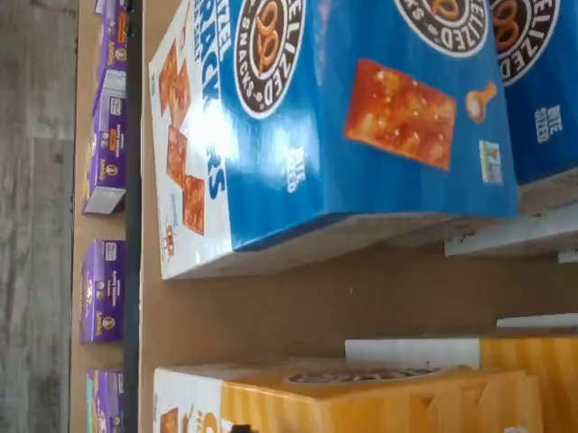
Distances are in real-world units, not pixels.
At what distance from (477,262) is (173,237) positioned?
0.254 meters

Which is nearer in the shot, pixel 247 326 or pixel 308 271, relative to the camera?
pixel 247 326

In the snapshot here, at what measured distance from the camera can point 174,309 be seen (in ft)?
1.082

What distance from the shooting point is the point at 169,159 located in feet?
0.995

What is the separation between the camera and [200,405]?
0.222m

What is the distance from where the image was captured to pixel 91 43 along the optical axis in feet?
3.321

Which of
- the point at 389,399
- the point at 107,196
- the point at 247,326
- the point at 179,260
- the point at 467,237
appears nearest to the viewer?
the point at 389,399

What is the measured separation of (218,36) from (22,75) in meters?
0.938

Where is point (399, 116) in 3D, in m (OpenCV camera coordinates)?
(0.029, -0.031, 0.154)

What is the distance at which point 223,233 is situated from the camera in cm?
22.3

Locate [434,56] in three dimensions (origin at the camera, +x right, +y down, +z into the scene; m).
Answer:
(0.041, -0.051, 0.164)

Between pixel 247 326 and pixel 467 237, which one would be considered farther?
pixel 467 237

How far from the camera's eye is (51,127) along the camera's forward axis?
1.017 metres

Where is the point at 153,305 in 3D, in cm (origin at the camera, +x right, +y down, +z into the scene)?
(-8.6, 4.7, 32.6)

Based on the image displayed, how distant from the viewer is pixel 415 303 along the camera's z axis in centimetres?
40.5

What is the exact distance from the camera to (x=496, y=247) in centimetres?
39.8

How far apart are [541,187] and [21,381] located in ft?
3.035

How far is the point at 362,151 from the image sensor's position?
149 mm

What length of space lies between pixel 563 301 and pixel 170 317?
0.336 m

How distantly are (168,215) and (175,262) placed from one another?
2.9 cm

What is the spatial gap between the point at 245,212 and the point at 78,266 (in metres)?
0.809

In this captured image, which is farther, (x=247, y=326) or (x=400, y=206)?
(x=247, y=326)

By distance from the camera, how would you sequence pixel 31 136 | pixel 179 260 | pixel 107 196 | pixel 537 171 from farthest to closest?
1. pixel 31 136
2. pixel 107 196
3. pixel 179 260
4. pixel 537 171
